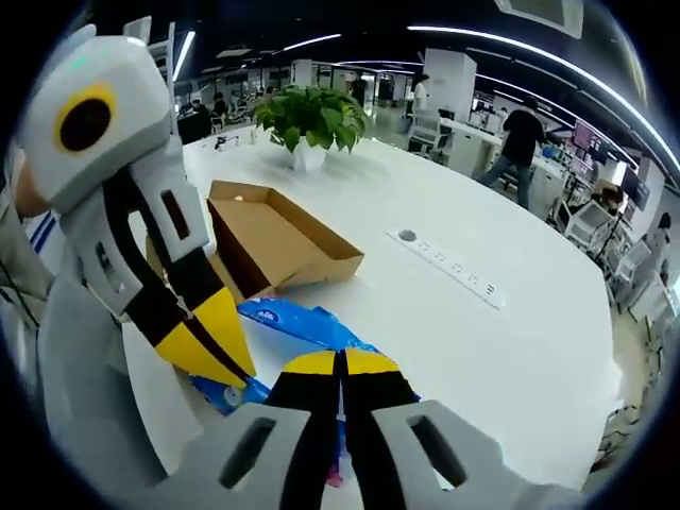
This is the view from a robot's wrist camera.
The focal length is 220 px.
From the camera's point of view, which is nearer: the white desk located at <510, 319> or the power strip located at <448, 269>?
Should be the white desk.
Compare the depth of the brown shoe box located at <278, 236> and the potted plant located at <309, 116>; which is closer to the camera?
The brown shoe box is nearer.
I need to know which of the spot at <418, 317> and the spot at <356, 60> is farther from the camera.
It would be the spot at <356, 60>.
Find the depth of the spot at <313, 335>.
5 inches, roughly.
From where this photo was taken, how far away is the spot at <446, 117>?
160 inches from the camera.
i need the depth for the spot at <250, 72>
About 173 inches from the camera.
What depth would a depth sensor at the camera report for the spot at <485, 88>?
I'd estimate 148 inches.
